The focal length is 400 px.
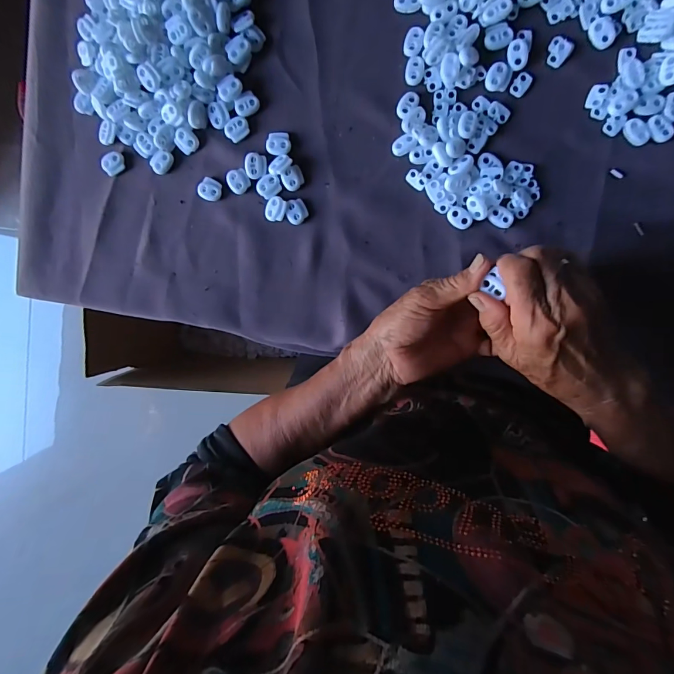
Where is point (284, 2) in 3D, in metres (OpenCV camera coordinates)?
(-0.047, -0.290, 0.337)

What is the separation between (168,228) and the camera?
37.4cm

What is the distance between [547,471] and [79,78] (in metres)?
0.49

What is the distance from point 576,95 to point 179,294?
38.6cm

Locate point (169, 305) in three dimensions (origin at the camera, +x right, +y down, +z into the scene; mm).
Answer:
(-165, -31, 386)

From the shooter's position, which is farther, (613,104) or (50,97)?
(50,97)

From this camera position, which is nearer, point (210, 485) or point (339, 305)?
point (210, 485)

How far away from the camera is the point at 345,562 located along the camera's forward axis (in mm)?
190

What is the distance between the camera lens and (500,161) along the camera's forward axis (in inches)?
13.27

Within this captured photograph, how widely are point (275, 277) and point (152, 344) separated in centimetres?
70.4

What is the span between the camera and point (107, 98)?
34.7 centimetres

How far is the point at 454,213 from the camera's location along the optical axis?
344 mm

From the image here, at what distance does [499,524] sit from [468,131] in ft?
0.96

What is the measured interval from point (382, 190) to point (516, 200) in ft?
0.37

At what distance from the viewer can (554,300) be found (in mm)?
262

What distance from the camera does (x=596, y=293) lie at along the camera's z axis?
274 millimetres

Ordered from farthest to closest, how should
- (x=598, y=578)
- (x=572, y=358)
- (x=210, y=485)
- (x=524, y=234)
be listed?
(x=524, y=234) → (x=210, y=485) → (x=572, y=358) → (x=598, y=578)

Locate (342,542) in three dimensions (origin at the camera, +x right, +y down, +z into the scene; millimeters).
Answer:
(2, 99, 198)

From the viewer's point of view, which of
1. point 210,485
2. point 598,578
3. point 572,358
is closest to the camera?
point 598,578

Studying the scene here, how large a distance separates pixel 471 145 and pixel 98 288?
14.60 inches

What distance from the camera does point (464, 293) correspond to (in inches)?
11.49

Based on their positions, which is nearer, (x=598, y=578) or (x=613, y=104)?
(x=598, y=578)

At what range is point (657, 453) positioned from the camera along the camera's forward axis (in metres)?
0.28
